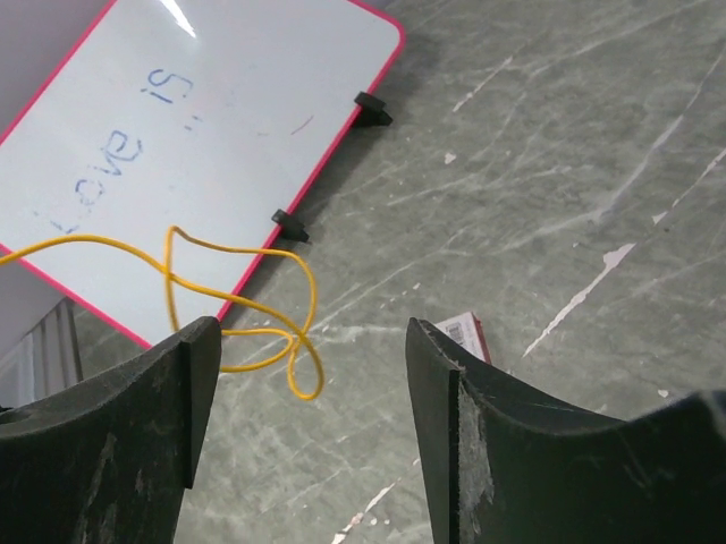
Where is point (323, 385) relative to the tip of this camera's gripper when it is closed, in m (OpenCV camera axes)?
(-0.015, 0.069, 0.226)

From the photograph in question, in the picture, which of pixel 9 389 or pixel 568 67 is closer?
pixel 568 67

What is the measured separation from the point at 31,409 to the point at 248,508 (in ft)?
0.984

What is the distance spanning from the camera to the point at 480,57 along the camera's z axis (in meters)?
0.516

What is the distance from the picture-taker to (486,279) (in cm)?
36.0

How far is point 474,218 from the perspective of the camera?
1.302 feet

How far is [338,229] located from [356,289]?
8.0 centimetres

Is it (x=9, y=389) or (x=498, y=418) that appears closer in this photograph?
(x=498, y=418)

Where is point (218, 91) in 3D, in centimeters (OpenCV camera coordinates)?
(-15.1, -18.8, 49.9)

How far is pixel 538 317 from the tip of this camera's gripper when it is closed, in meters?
0.217

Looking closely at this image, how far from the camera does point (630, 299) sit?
303 millimetres

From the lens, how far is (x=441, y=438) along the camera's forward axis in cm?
10.1

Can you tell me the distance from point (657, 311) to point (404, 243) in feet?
0.624

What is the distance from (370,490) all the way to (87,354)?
0.417 meters

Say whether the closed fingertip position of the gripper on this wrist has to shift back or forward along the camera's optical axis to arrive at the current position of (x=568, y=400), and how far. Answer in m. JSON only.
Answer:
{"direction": "forward", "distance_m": 0.139}

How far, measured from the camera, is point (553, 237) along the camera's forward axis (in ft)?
1.157

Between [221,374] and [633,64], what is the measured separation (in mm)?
432

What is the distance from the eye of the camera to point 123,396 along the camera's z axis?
0.281 ft

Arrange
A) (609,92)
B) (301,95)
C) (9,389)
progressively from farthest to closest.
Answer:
(9,389), (301,95), (609,92)

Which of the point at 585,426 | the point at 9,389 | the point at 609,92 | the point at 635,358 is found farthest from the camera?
the point at 9,389

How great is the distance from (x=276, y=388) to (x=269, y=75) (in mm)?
320

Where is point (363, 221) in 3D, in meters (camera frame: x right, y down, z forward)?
(0.000, -0.047, 0.458)

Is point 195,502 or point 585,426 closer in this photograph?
point 585,426

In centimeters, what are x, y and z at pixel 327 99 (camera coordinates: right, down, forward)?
(-3.8, -17.8, 50.3)

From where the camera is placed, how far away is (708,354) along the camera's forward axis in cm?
26.8

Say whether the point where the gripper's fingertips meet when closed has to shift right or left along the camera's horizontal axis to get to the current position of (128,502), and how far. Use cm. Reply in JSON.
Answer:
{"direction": "left", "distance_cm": 2.4}

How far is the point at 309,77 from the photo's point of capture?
50.7cm
